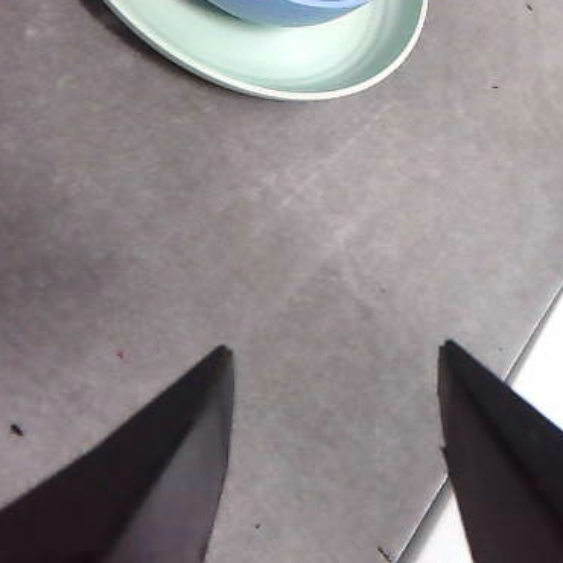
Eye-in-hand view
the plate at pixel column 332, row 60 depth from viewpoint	36.7 centimetres
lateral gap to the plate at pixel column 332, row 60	0.4 centimetres to the left
